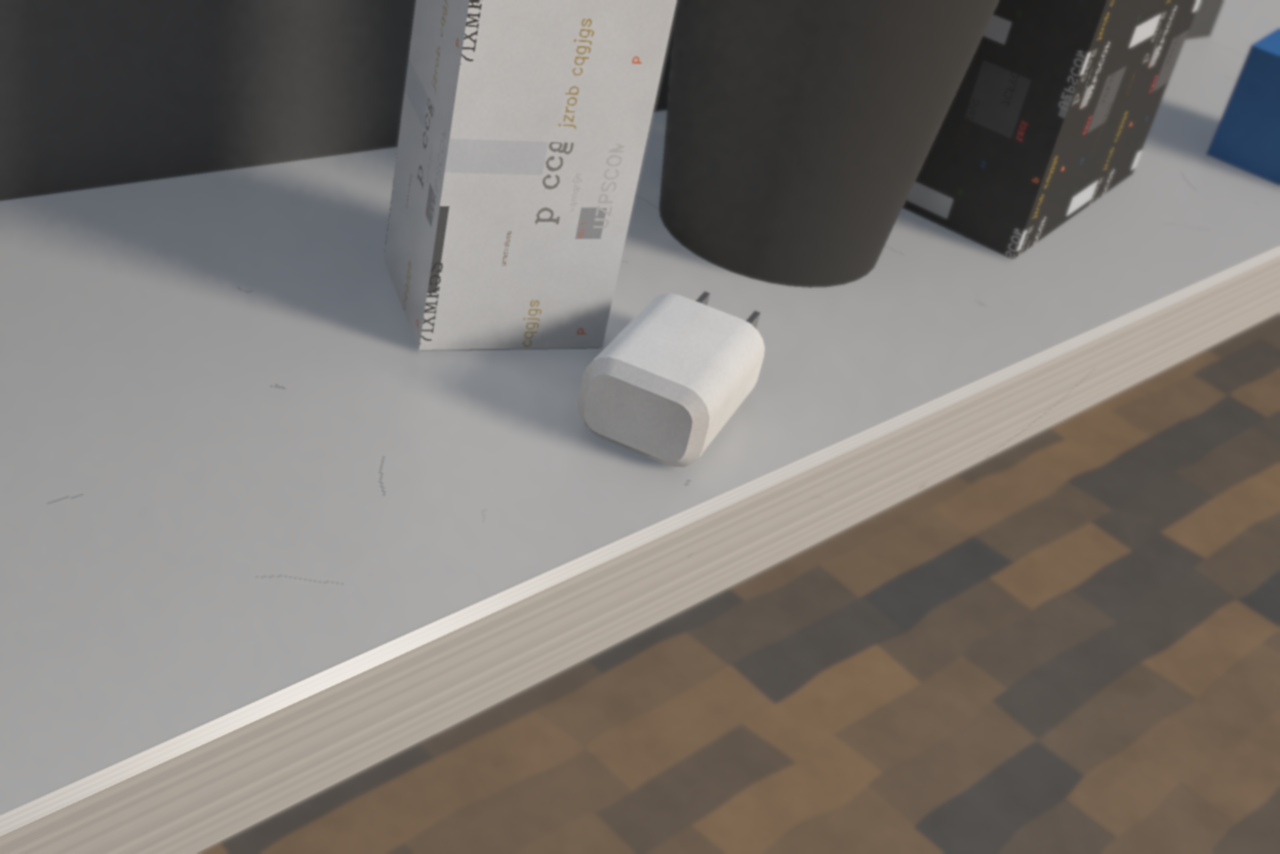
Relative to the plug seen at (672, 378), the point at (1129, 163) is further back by 18.0cm.
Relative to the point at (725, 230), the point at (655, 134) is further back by 6.7cm.
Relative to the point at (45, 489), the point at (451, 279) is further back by 5.4cm.
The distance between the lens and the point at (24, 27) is 37.6cm.
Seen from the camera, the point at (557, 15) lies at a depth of 34.1cm.
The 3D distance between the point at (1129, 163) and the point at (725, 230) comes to 16.7cm.
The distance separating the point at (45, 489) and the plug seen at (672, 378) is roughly 12.3cm.
